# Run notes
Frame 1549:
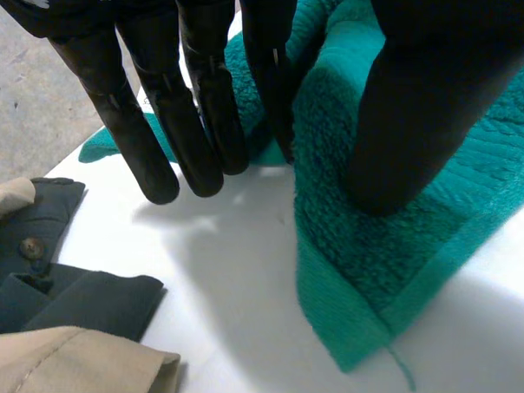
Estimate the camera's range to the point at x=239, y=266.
About 14.6 centimetres.
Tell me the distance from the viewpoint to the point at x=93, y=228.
About 25.7 centimetres.
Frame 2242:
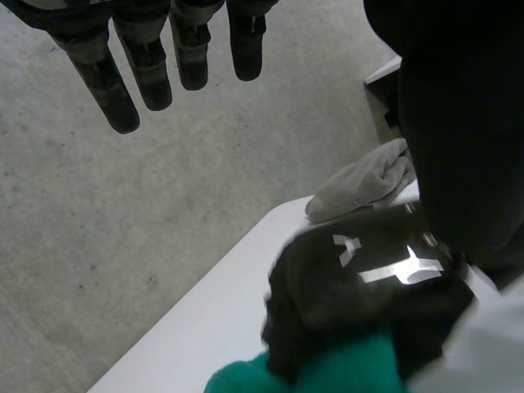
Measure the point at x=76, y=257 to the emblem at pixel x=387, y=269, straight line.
They're about 58.7 centimetres apart.
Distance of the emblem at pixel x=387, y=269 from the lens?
The depth is 19.8 centimetres.
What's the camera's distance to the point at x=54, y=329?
56.2 centimetres from the camera.
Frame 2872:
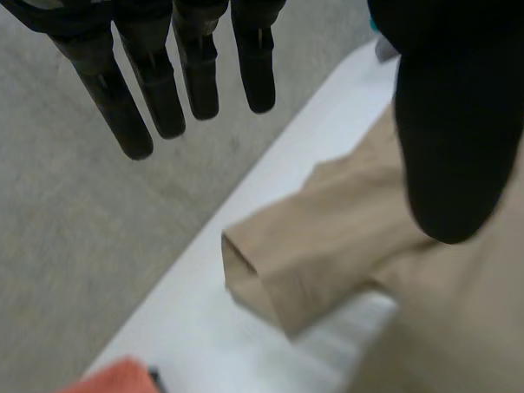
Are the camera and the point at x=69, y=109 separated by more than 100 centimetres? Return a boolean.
false
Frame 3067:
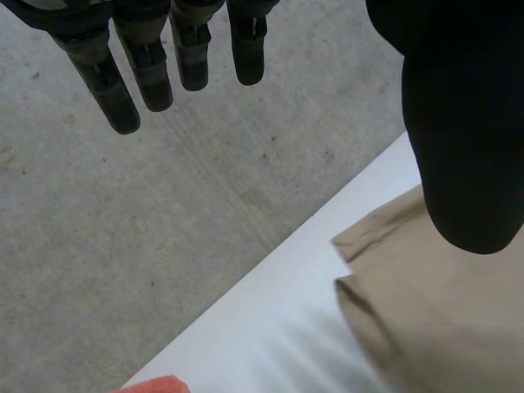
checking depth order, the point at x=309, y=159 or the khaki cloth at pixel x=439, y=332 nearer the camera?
Looks like the khaki cloth at pixel x=439, y=332.
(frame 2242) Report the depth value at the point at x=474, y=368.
Depth: 27.1 centimetres.
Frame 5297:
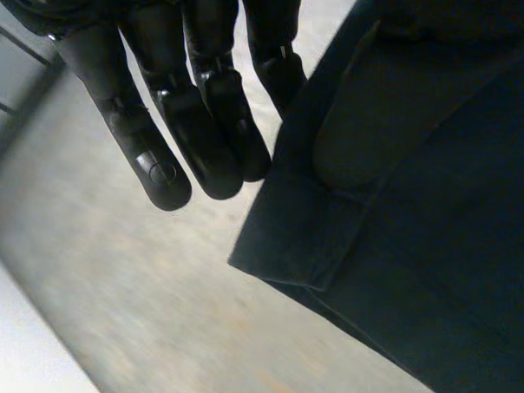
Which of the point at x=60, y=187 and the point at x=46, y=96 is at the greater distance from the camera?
The more distant is the point at x=46, y=96.
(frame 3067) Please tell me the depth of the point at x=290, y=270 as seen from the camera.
Roughly 50.6 centimetres.
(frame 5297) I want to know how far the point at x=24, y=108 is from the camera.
It's 115.7 centimetres away.
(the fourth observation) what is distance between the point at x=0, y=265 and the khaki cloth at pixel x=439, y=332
I'd say 61.0 centimetres.
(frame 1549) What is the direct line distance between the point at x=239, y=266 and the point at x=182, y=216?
About 6.8 centimetres apart.
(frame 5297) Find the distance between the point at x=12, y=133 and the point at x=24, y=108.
Close to 9.8 centimetres.
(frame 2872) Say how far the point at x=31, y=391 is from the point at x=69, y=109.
roughly 51.0 centimetres
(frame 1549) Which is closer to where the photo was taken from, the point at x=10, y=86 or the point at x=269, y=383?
That would be the point at x=269, y=383.
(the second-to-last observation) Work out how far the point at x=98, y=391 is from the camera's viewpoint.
That's 55.6 centimetres.
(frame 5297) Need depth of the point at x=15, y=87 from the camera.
Around 111.5 centimetres.
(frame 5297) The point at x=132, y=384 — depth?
Its depth is about 63.1 centimetres.
